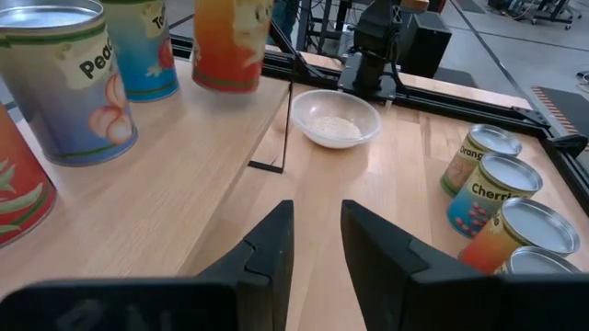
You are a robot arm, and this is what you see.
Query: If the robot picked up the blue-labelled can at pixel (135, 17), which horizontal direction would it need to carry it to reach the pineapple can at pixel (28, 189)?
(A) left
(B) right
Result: A
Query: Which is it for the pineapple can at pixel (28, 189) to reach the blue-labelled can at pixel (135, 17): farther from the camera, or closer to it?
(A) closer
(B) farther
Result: B
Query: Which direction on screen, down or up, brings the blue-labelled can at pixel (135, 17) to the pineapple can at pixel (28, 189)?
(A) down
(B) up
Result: A
